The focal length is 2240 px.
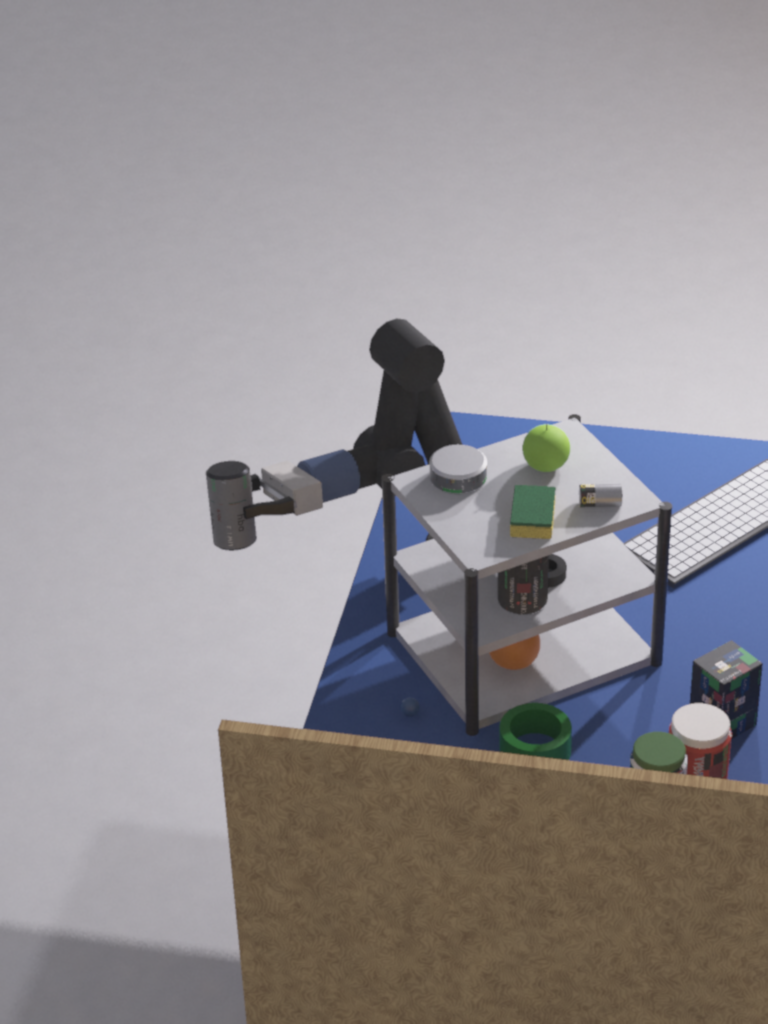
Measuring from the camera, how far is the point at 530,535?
10.489 ft

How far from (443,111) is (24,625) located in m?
2.590

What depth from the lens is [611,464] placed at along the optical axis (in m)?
3.340

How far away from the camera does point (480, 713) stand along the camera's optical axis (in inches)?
131.18

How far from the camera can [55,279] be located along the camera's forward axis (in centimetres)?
608.3

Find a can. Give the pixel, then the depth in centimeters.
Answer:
(230,505), 331.1 centimeters

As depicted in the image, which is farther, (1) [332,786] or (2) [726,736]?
(2) [726,736]

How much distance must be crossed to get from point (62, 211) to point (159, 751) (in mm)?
2299

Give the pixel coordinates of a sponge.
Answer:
(533, 511)

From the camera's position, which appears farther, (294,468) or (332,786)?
(294,468)

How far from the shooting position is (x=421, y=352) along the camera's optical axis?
3325mm

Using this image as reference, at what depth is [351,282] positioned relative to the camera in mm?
6027

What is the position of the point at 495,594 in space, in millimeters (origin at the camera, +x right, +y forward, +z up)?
(166, 3329, -123)

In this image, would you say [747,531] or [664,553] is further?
[747,531]

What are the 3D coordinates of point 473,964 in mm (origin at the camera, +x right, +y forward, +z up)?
(122, 3038, -615)

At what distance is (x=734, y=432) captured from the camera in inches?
213.37

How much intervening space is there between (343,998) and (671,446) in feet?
4.039

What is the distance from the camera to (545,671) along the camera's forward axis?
340.3 centimetres

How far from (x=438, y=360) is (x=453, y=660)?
1.516 feet
